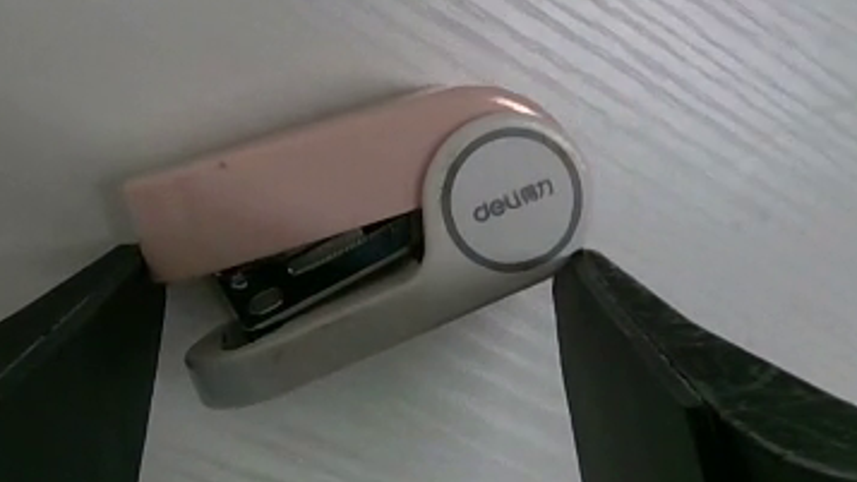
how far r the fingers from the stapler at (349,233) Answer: Approx. 0.7 centimetres
